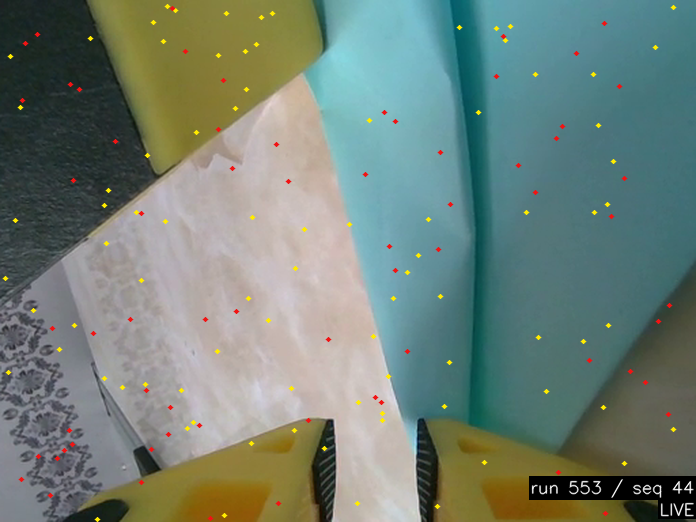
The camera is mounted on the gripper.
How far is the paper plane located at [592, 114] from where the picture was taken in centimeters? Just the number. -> 6.1
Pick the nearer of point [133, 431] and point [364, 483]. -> point [364, 483]
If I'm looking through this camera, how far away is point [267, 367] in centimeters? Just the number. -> 18.0
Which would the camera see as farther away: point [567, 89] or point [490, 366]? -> point [490, 366]
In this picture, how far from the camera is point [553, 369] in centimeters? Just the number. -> 7.9
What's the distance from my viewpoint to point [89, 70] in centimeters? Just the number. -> 7.2
